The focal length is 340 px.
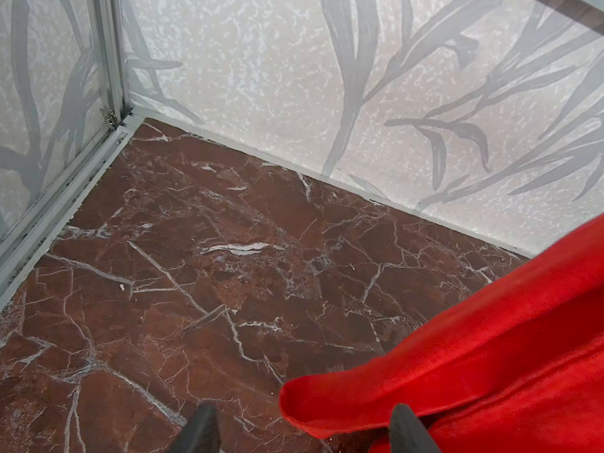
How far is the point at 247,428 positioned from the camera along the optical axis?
372 mm

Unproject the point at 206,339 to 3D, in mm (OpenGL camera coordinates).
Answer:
(-116, -128, -413)

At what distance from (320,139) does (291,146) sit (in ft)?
0.186

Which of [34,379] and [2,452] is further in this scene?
[34,379]

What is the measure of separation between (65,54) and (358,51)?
410 millimetres

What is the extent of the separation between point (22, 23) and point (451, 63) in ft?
1.790

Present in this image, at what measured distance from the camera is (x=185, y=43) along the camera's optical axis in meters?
0.535

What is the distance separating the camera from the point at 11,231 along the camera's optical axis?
0.466 meters

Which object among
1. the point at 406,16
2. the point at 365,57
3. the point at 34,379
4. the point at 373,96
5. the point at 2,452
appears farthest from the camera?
the point at 373,96

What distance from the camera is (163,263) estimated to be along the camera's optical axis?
1.485 feet

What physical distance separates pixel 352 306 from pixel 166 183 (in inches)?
13.11

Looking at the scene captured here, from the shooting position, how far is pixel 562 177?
0.596m

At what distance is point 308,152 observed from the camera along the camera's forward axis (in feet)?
2.111

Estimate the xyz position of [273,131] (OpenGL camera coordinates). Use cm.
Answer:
(-5.1, 16.2, -62.5)

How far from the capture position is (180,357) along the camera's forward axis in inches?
15.46

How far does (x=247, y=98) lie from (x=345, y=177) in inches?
9.00

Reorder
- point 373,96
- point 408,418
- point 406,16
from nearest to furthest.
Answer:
point 408,418 → point 406,16 → point 373,96

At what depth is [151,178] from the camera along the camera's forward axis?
0.525 metres

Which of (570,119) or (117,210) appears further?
(570,119)

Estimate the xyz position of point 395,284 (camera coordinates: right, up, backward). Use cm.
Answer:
(15.3, -8.9, -54.7)

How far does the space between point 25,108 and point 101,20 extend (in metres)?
0.162

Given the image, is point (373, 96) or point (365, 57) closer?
point (365, 57)

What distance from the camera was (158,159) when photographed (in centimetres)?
54.8
